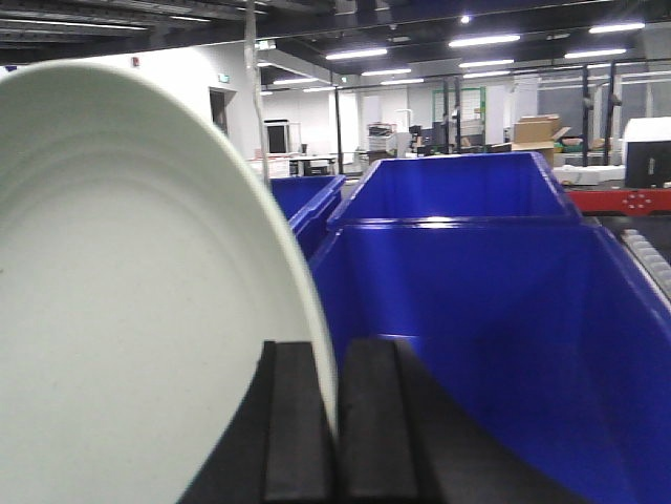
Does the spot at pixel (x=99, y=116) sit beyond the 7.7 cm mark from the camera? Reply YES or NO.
YES
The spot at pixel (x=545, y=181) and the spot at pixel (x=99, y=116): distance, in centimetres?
83.4
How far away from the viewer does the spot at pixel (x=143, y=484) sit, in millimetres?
161
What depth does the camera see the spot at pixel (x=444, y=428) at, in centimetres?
7.9
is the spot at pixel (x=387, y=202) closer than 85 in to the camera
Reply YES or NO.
YES
